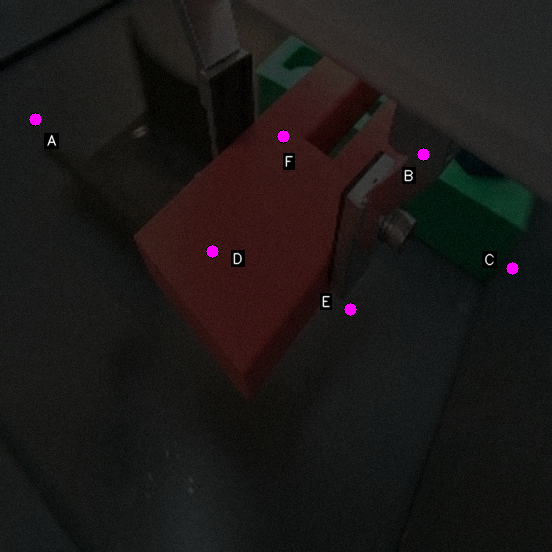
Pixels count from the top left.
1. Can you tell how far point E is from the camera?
0.25 m.
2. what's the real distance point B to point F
0.08 m.
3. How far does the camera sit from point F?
0.16 m.
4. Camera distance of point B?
0.10 m.
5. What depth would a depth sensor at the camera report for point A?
0.34 m.
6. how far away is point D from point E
0.15 m.
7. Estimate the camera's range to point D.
0.14 m.
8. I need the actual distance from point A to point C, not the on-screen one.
0.44 m.
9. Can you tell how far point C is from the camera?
0.25 m.
